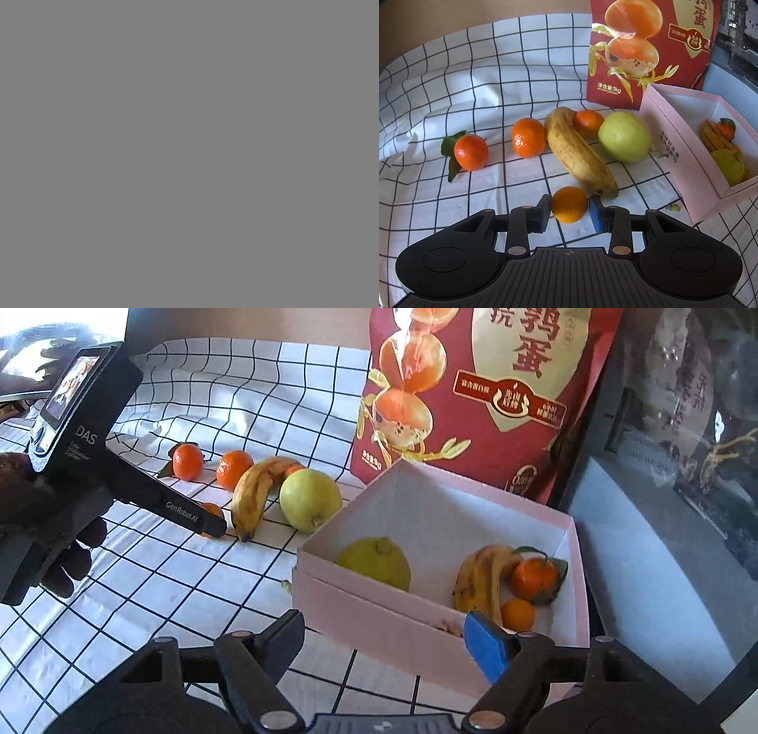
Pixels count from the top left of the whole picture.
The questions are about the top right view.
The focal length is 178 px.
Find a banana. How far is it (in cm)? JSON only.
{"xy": [579, 151], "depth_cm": 17.9}
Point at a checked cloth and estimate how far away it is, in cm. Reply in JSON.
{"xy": [478, 98], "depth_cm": 23.9}
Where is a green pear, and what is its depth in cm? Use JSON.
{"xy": [625, 136], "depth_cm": 18.2}
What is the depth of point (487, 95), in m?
0.239
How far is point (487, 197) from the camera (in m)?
0.179
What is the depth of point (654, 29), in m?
0.191
